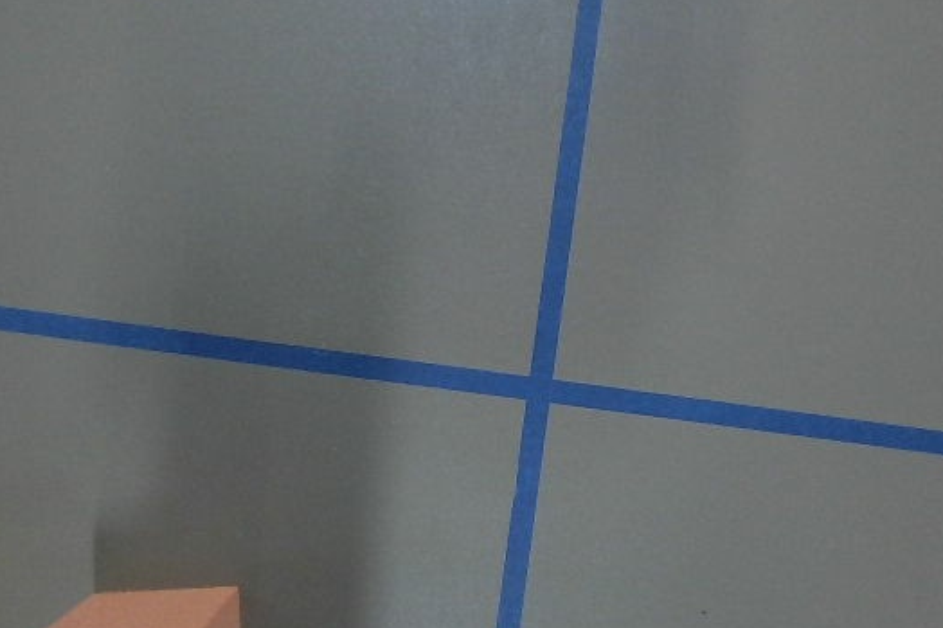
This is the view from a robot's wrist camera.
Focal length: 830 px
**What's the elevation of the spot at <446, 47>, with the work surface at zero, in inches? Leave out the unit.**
0.0

